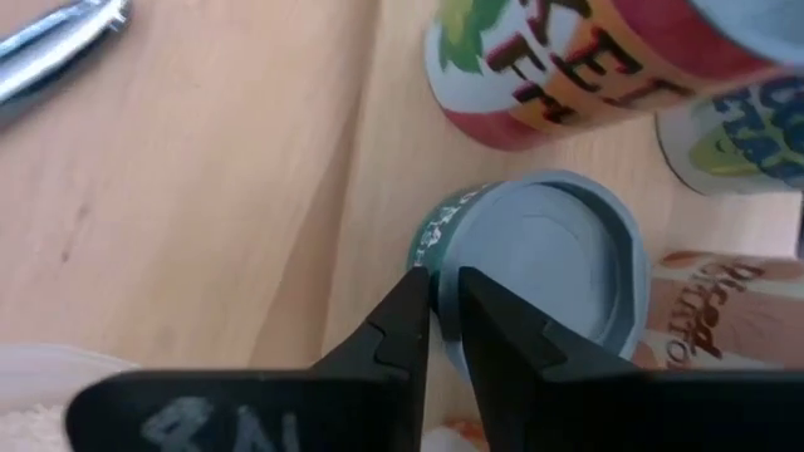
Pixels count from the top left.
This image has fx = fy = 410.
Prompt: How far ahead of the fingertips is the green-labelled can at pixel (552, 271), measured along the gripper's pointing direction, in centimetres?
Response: About 1.8 cm along the axis.

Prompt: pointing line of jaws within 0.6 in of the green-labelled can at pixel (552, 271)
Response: Nope.

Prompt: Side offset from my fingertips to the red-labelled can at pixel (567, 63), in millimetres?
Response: Close to 23 mm right.

